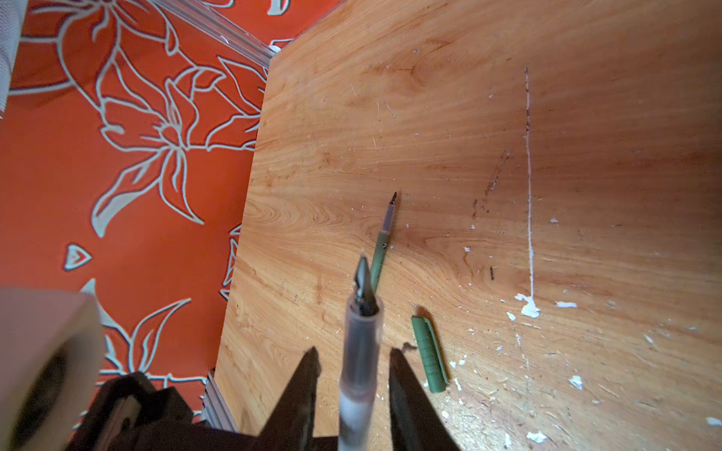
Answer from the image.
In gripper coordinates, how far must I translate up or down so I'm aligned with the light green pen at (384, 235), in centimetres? 5.1 cm down
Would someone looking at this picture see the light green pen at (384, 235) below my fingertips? no
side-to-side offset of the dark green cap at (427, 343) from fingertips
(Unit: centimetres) 6.7 cm right
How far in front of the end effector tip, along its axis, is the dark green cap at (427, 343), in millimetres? 88 mm
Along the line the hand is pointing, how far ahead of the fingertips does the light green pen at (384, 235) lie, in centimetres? 17.3 cm
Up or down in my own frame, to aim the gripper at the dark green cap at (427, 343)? down
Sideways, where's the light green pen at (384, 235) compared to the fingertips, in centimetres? 3.7 cm right
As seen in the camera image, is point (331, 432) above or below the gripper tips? below
